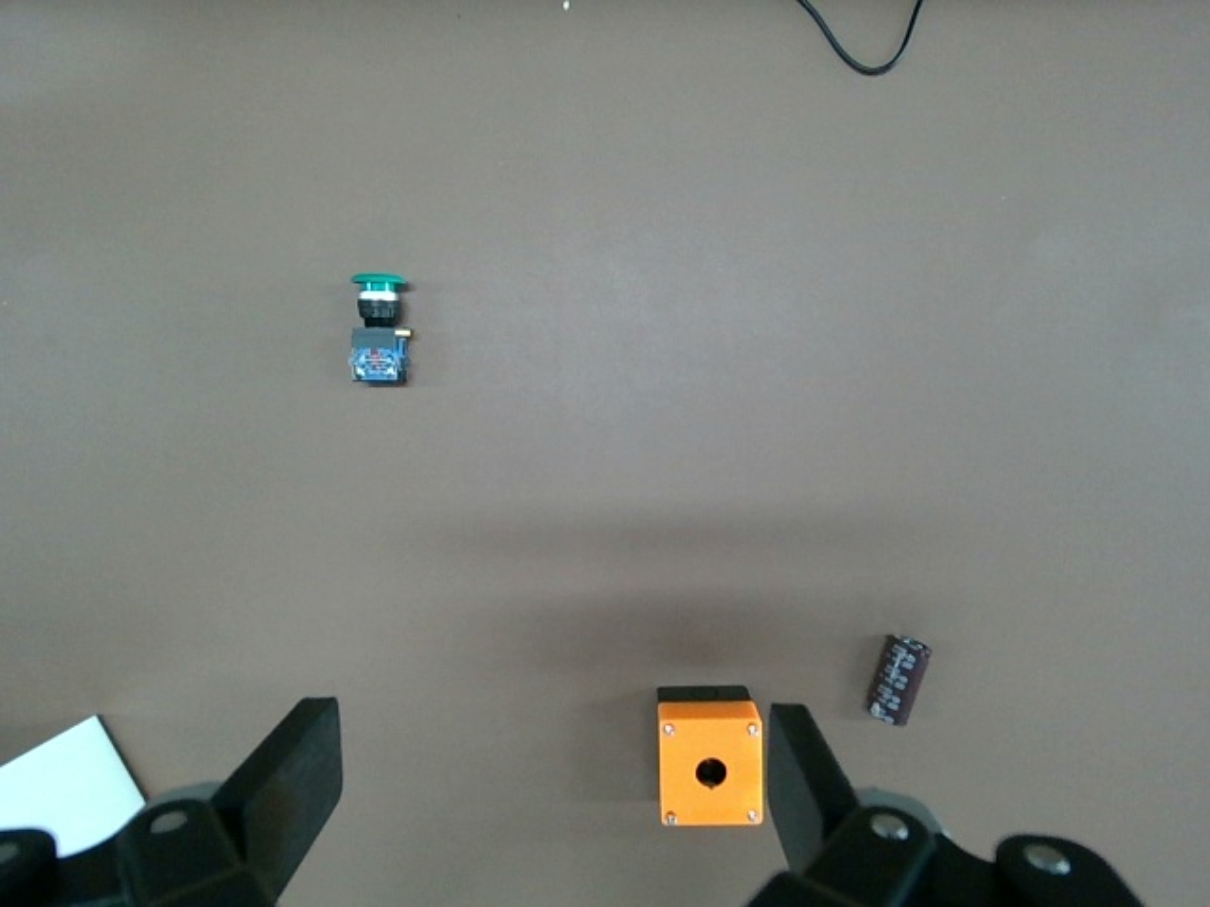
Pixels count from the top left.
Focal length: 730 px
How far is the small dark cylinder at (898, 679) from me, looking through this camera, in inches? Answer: 21.4
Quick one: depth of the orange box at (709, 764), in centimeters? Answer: 53.3
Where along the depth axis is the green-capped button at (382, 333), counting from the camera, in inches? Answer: 20.8
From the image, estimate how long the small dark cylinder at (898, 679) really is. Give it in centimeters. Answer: 6.4
